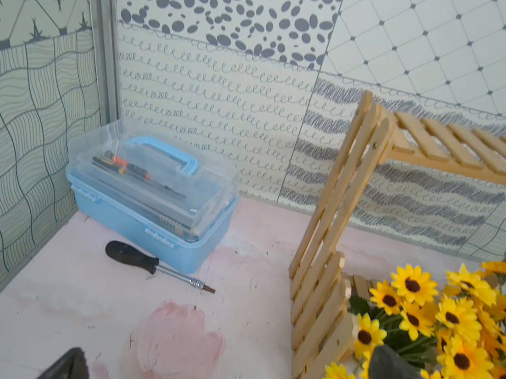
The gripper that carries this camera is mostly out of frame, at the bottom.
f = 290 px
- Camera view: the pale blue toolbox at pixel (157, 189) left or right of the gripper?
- Left
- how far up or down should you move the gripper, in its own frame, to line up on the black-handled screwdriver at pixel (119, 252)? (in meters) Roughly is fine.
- Down 0.18 meters
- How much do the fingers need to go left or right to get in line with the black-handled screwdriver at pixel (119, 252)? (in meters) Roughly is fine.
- Left 0.16 meters
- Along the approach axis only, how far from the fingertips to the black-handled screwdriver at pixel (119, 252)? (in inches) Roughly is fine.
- 12 inches
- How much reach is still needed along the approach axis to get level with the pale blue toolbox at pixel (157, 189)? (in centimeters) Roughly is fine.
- 35 centimeters
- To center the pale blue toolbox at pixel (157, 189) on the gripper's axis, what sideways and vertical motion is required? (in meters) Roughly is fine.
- Left 0.11 meters / down 0.11 meters
